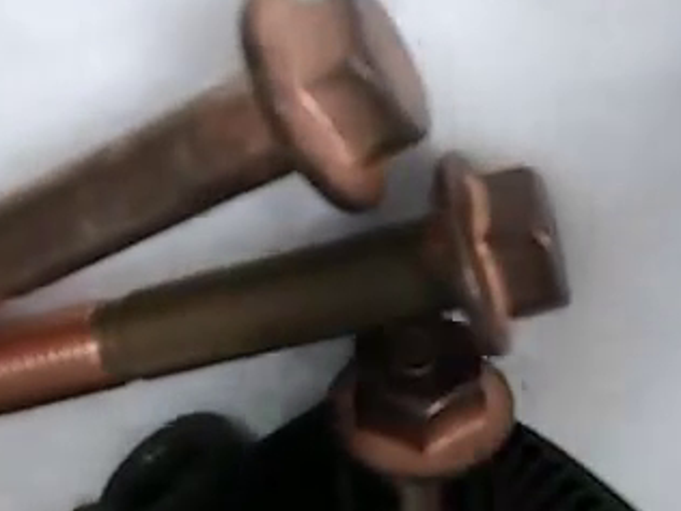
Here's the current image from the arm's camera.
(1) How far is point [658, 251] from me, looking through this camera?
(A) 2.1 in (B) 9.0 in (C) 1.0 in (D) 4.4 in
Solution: D
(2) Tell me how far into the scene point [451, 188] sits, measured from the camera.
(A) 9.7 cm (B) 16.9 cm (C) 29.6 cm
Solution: A
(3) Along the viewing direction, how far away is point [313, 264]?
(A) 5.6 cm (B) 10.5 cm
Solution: B
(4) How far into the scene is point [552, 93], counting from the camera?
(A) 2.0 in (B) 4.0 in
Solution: B
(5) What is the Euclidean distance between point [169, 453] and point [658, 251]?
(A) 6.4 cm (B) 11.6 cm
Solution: A
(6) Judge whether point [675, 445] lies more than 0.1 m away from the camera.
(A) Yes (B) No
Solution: A
